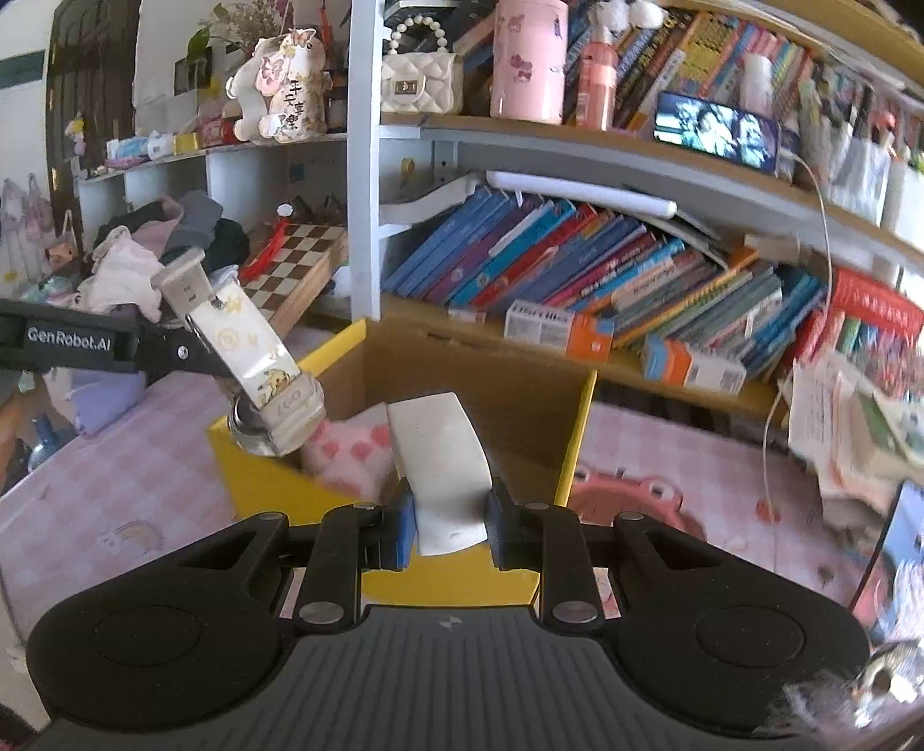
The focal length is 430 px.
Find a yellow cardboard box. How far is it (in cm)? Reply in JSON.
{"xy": [527, 402], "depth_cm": 39.9}
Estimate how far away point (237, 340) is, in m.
0.16
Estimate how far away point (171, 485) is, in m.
0.36
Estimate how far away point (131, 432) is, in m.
0.42
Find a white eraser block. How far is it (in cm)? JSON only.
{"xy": [440, 460], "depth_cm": 12.5}
